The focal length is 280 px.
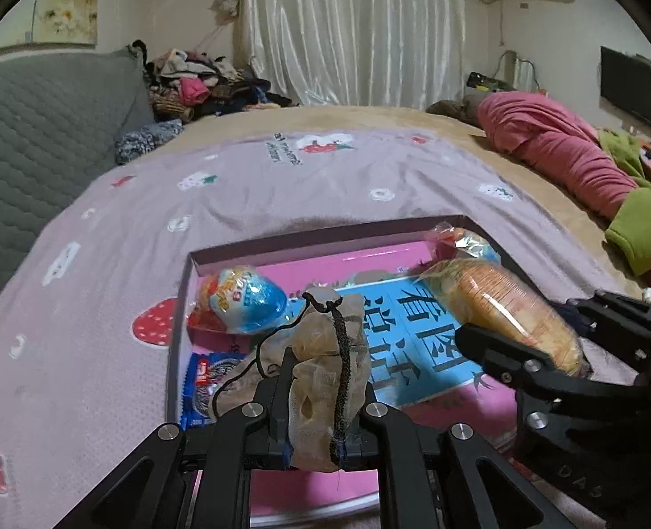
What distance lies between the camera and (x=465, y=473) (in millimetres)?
46

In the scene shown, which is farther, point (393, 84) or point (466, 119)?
point (393, 84)

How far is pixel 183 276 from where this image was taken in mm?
215

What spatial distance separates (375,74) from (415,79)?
455 millimetres

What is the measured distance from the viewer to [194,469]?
56mm

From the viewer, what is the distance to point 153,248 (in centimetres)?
28.1

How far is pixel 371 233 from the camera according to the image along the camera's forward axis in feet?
0.911

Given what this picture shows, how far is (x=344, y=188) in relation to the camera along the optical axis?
37.8cm

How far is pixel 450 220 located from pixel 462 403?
0.670 ft

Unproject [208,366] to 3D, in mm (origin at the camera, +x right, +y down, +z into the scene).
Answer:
(-73, 63, 154)

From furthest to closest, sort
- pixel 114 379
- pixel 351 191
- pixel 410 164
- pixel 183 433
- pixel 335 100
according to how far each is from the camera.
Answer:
pixel 335 100 > pixel 410 164 > pixel 351 191 > pixel 114 379 > pixel 183 433

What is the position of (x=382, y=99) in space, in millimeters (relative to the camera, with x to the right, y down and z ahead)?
(533, -1543, 2194)

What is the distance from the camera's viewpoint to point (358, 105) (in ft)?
7.095

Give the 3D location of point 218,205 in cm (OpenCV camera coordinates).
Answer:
(-14.4, -8.2, 34.8)

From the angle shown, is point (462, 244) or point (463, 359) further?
point (462, 244)

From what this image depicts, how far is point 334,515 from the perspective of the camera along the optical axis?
98 millimetres

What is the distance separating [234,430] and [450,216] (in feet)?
0.984

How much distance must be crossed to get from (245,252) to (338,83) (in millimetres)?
2317

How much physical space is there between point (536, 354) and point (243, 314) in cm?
16.8

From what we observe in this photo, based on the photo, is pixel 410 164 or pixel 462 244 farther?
pixel 410 164

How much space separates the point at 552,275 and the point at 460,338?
0.821 ft

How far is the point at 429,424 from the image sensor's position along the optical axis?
146 mm

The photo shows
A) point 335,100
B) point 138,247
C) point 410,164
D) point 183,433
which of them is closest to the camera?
point 183,433
